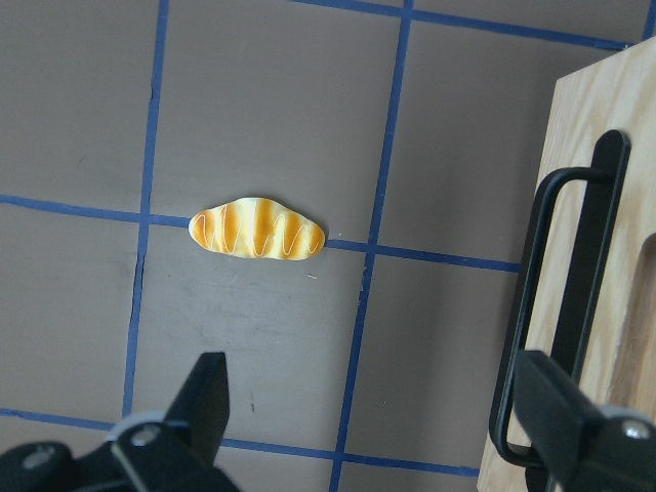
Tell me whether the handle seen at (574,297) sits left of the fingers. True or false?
False
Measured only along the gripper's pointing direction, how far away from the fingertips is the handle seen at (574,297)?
About 114 mm
